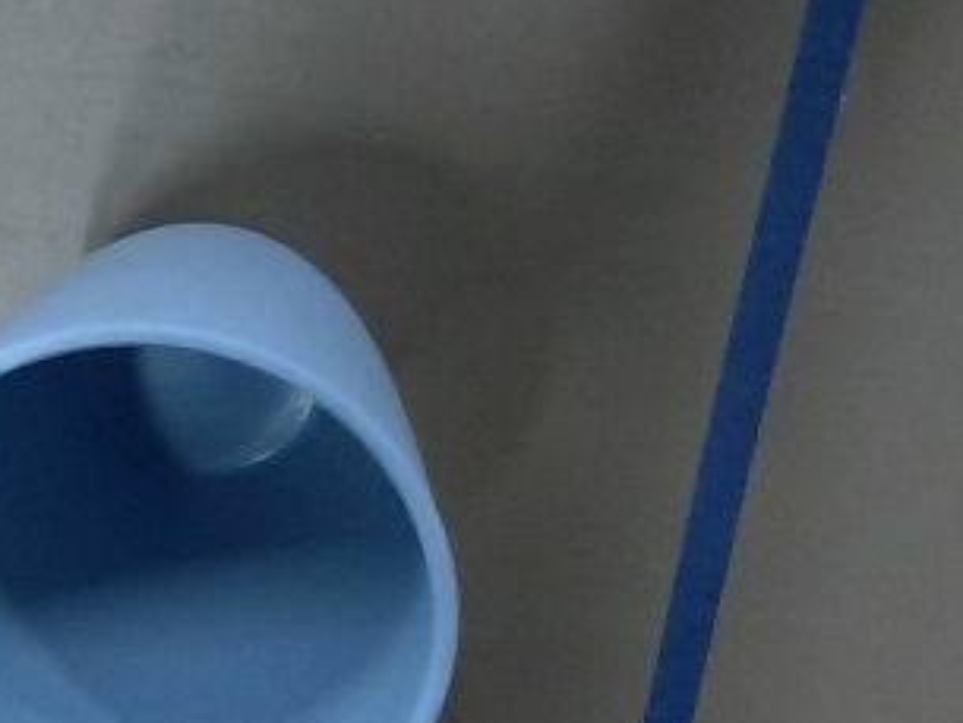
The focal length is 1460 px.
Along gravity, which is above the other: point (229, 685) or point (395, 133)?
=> point (229, 685)
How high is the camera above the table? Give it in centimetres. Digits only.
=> 27.0
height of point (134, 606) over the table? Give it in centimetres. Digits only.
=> 4.5
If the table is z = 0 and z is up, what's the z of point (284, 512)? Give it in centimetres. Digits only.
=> 1.8
